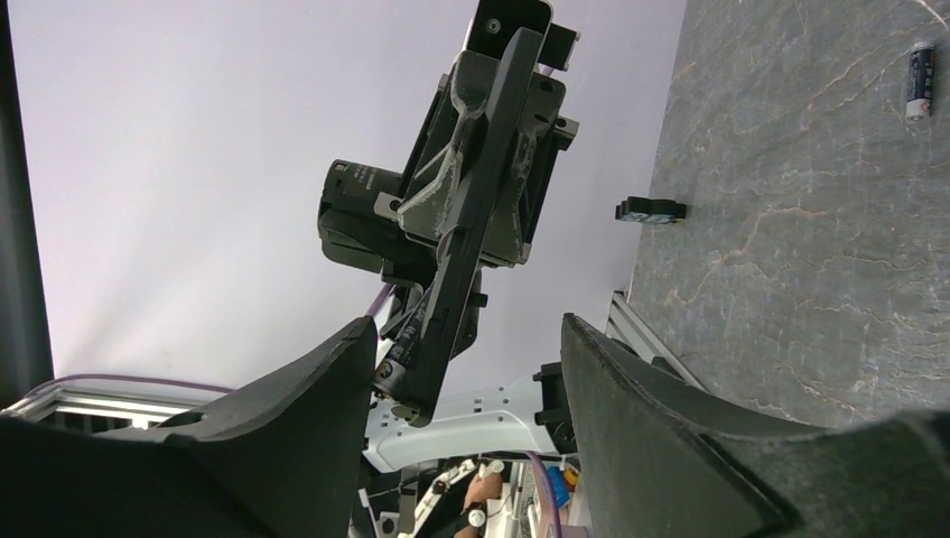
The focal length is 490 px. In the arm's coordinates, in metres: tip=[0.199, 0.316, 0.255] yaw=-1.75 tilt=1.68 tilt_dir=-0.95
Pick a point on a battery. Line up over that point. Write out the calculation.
Battery: at (921, 53)
Going straight down, the gripper lands at: (468, 326)
Offset right in the image ≈ 0.160 m
Offset up in the image ≈ 0.136 m
Image right, in the arm's axes = (cos(yaw), sin(yaw)) = (cos(-1.75), sin(-1.75)) = (-0.178, -0.984)
Image up, in the arm's axes = (-sin(yaw), cos(yaw)) = (0.984, -0.178)
Move = offset right × image right + offset up × image up = 0.160 × (-0.178, -0.984) + 0.136 × (0.984, -0.178) = (0.105, -0.182) m
Target = tip + move = (0.199, 0.316) + (0.105, -0.182) = (0.304, 0.134) m
Length of the move = √(0.105² + (-0.182)²) = 0.210 m
Lined up before moving (within 0.02 m)? 0.210 ≥ 0.02, so no
